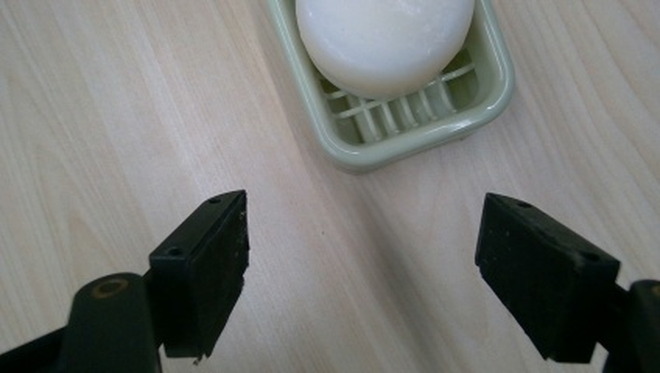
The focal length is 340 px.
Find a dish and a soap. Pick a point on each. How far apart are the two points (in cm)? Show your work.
Dish: pixel (403, 146), depth ~ 13.6 cm
Soap: pixel (385, 39), depth ~ 11.8 cm
Offset in the image plane ~ 3.7 cm
Depth offset = 13.6 - 11.8 = 1.8 cm
Straight-line distance = sqrt(offset in the image plane**2 + depth offset**2) = sqrt(3.7**2 + 1.8**2) = 4.1 cm
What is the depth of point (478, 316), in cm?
16.6
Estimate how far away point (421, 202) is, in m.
0.168
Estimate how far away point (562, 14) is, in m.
0.165
